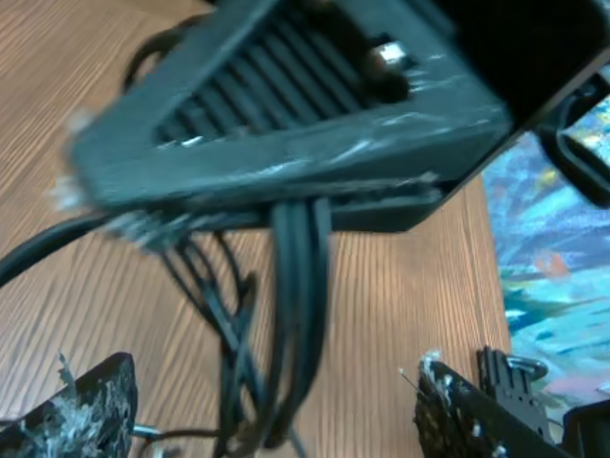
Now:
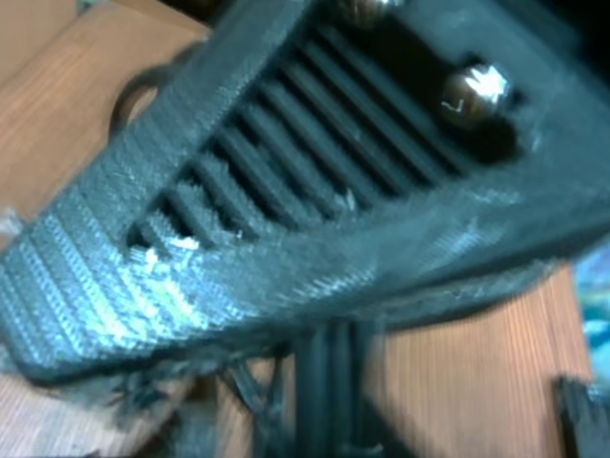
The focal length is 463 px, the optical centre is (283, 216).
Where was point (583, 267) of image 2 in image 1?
[505, 258]
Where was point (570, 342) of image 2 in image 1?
[494, 318]
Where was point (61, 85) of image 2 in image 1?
[3, 50]
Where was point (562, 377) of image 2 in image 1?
[486, 347]
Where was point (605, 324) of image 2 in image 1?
[521, 313]
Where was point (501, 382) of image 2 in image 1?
[433, 352]
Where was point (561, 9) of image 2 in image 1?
moved
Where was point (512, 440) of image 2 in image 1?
hidden
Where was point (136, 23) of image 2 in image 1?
out of view
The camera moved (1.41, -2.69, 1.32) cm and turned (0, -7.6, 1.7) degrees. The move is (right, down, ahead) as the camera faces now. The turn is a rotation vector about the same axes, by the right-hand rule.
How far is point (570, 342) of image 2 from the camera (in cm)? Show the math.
Match in image 1: (494, 318)
Lens distortion: small
With the camera's turn undone = (494, 318) rotated by (0, 7.6, -1.7) degrees = (577, 318)
Shift in y = 318 - 342 = -24 px
Pixels from centre = 318 - 216 = 102 px
Depth = (focal length · move down - pixels from centre · move ahead) / shift = (463 · (-2.69) - 102 · 1.32) / (-24) = (-1245.47 - 134.64) / (-24) = -1380.11 / (-24) = 57.5 cm
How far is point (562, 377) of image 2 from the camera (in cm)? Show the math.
Match in image 1: (486, 347)
Lens distortion: small
With the camera's turn undone = (486, 347) rotated by (0, 7.6, -1.7) degrees = (568, 349)
Shift in y = 349 - 377 = -28 px
Pixels from centre = 349 - 216 = 133 px
Depth = (focal length · move down - pixels from centre · move ahead) / shift = (463 · (-2.69) - 133 · 1.32) / (-28) = (-1245.47 - 175.56) / (-28) = -1421.03 / (-28) = 50.8 cm
